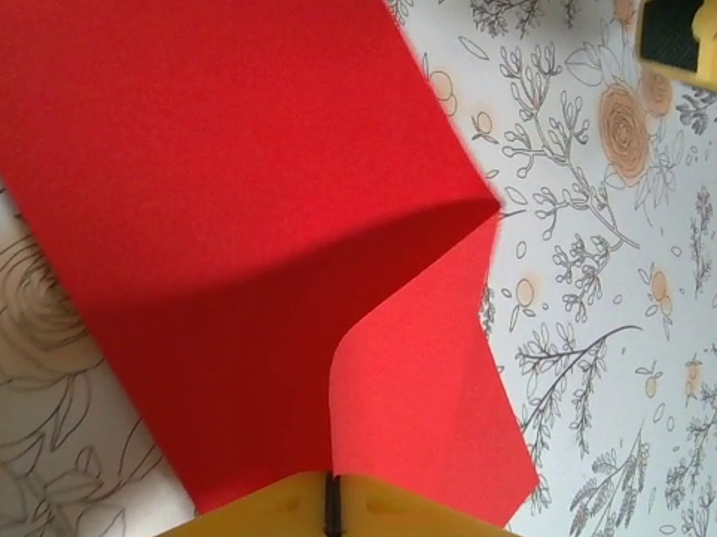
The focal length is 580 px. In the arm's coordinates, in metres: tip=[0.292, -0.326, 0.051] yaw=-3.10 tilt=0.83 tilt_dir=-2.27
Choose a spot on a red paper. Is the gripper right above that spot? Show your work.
Red paper: at (203, 110)
Where the gripper would land: (240, 472)
Gap right in the image ~ -0.011 m
Gap up in the image ~ 0.075 m
Image right, in the arm's axes = (cos(yaw), sin(yaw)) = (cos(-3.10), sin(-3.10)) = (-0.999, -0.042)
Image up, in the arm's axes = (-sin(yaw), cos(yaw)) = (0.042, -0.999)
Move = gap right * image right + gap up * image up = -0.011 * (-0.999, -0.042) + 0.075 * (0.042, -0.999) = (0.014, -0.074) m
Goal = tip + move = (0.292, -0.326) + (0.014, -0.074) = (0.306, -0.400) m
Distance to move = sqrt(0.014**2 + (-0.074)**2) = 0.075 m
Lined up (within 0.02 m)? 0.075 >= 0.02, so no
